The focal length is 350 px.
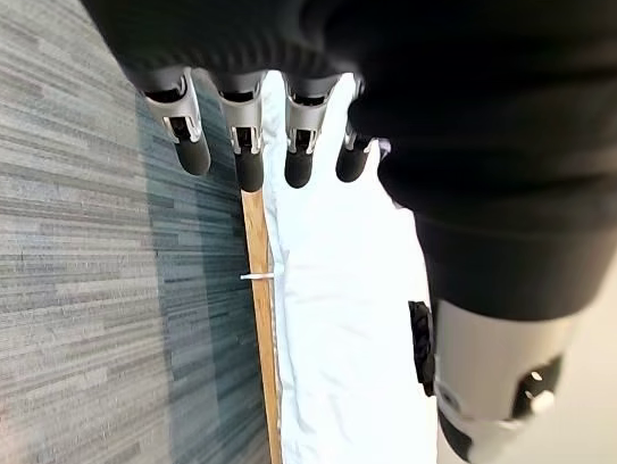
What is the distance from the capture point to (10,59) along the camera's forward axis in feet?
2.138

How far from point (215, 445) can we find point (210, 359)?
23.8 cm

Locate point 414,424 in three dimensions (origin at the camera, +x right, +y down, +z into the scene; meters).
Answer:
(0.222, 0.405, 0.724)

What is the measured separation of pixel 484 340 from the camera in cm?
8.2

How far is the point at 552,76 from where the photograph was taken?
50 millimetres

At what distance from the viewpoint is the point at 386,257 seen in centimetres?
76.6

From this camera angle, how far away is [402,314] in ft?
2.458

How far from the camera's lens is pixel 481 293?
7.4 cm

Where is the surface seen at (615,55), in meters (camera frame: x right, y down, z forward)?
(0.040, -0.023, 0.047)

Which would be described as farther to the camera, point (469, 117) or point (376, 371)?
point (376, 371)

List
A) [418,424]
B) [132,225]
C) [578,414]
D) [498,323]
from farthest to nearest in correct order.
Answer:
[578,414] → [132,225] → [418,424] → [498,323]

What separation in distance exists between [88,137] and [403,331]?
78.2 cm

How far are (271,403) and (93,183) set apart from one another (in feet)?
2.086

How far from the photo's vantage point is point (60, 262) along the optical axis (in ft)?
2.210

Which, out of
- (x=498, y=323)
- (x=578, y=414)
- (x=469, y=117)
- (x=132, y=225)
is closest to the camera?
(x=469, y=117)

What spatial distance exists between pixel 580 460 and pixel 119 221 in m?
1.623

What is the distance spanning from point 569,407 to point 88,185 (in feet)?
5.209

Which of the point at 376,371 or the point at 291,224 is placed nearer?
the point at 376,371

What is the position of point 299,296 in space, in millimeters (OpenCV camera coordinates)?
(-21, 148, 803)

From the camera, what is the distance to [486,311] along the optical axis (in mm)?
77

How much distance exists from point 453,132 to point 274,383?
0.876 m

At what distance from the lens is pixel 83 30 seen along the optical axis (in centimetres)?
78.9

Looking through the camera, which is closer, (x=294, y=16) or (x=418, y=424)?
(x=294, y=16)
